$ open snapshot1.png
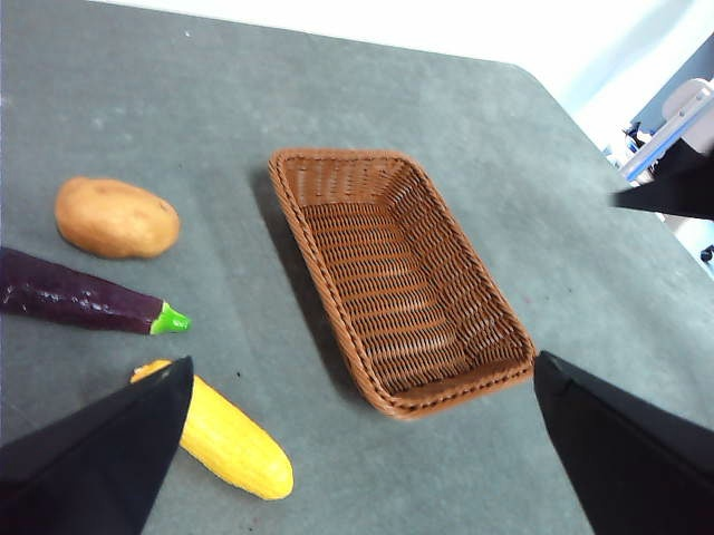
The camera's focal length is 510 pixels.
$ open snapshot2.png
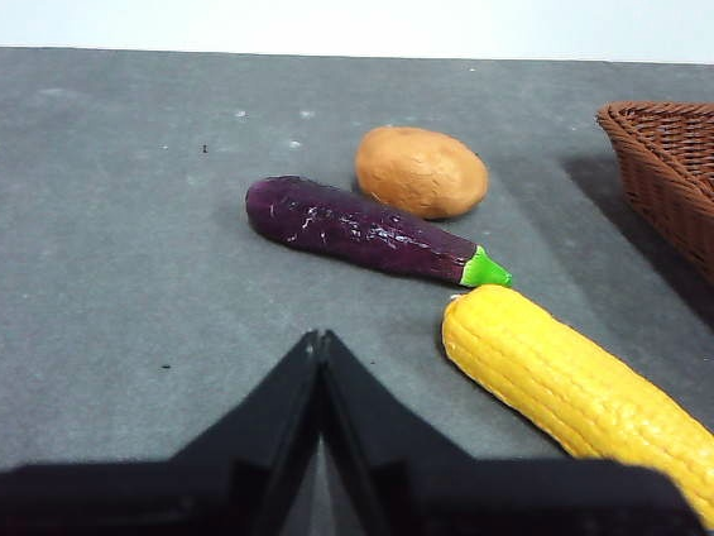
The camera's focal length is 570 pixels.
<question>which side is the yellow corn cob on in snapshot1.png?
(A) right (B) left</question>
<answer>B</answer>
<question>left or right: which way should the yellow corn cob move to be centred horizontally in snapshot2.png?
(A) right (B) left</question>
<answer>B</answer>
